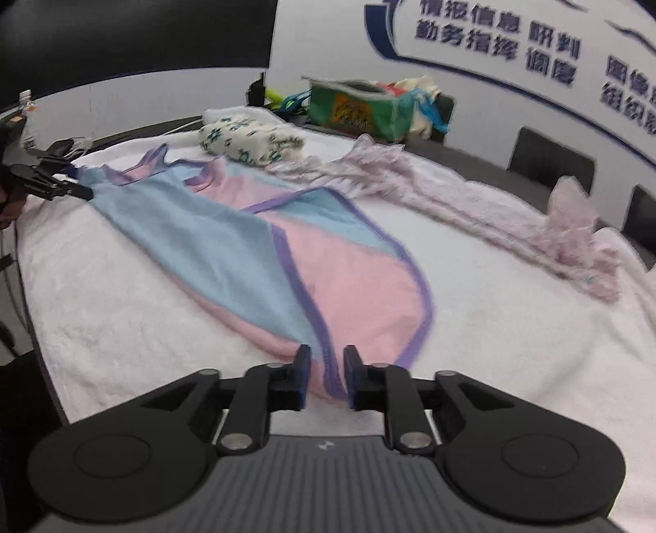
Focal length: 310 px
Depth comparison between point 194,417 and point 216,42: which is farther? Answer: Point 216,42 lies farther out.
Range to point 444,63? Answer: 1.936 meters, roughly.
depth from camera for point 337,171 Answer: 0.434 meters or so.
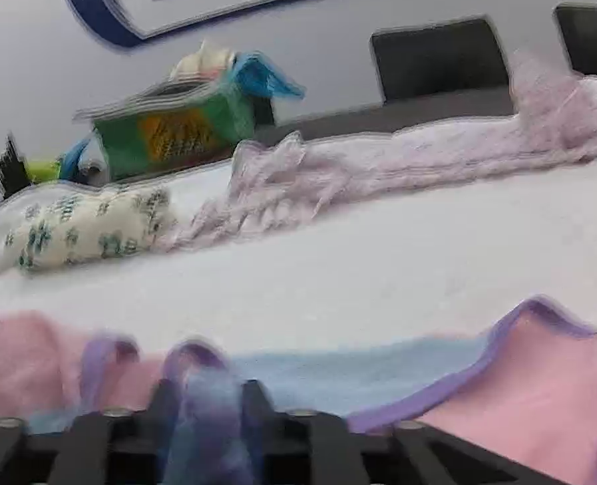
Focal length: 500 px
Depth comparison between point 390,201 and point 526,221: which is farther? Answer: Point 390,201 lies farther out.
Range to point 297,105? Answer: 2.625 meters, roughly.
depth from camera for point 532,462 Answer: 0.156 meters or so.
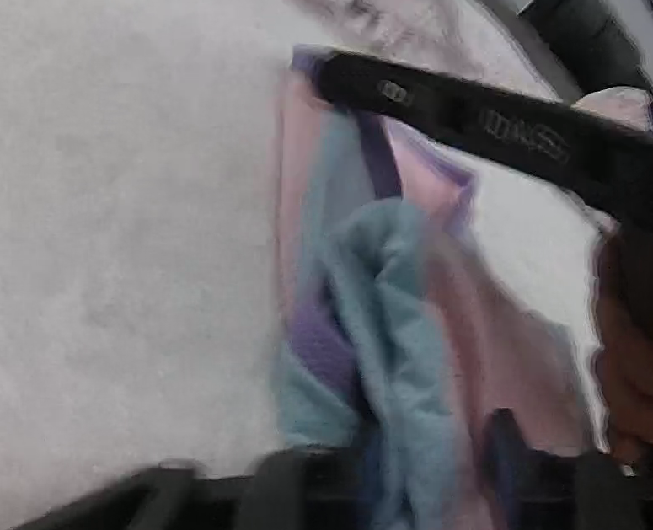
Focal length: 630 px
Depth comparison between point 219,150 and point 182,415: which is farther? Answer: Point 219,150 lies farther out.
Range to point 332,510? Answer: 0.097 meters, roughly.
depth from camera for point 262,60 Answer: 0.241 meters or so.
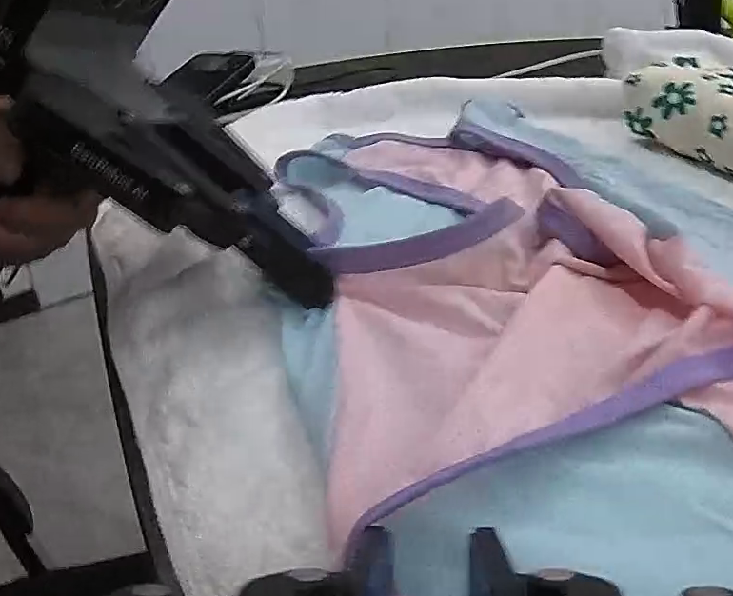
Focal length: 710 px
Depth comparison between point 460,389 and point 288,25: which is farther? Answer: Point 288,25 lies farther out.
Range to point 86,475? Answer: 1.359 meters, roughly.
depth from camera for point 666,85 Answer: 0.433 meters or so.
